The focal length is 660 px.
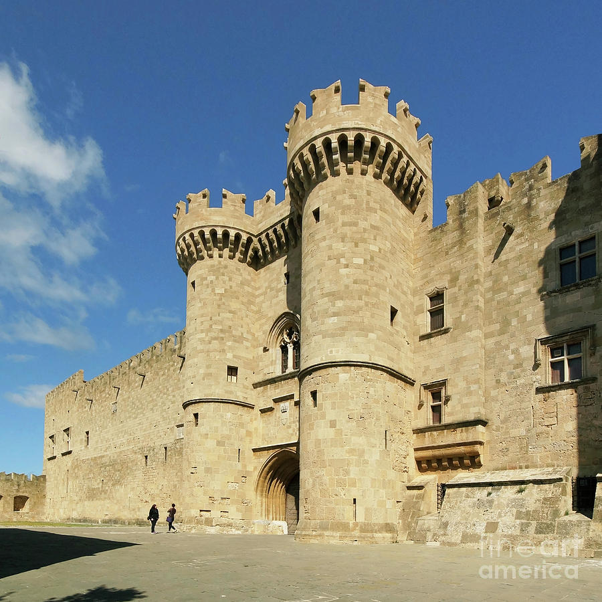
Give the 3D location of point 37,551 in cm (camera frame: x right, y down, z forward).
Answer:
(-534, 508, 1334)

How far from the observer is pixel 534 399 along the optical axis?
53.8 ft

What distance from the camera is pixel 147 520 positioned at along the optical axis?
29734 millimetres

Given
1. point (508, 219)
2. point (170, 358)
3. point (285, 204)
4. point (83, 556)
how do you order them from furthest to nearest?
point (170, 358) → point (285, 204) → point (508, 219) → point (83, 556)

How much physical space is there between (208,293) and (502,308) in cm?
1104

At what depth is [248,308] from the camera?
2469 cm

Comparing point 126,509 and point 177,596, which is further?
point 126,509

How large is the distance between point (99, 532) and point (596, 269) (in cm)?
1703

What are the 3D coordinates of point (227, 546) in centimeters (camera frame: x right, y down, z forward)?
(-169, 561, 1500)

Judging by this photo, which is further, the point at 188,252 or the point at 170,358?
the point at 170,358

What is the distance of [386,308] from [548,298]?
4367 millimetres

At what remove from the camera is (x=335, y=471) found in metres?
17.0

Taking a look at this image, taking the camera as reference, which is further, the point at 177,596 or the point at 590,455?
the point at 590,455

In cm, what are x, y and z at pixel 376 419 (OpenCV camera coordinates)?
(202, 314, 1748)

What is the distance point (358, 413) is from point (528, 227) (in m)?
6.83

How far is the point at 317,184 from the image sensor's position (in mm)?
20156

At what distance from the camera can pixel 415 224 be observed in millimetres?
21266

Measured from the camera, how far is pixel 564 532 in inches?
522

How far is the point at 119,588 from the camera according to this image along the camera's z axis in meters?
8.54

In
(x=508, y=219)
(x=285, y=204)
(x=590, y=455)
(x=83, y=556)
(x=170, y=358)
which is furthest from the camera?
(x=170, y=358)

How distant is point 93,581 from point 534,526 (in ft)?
30.0

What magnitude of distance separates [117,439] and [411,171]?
22120 mm

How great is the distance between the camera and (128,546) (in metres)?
15.2
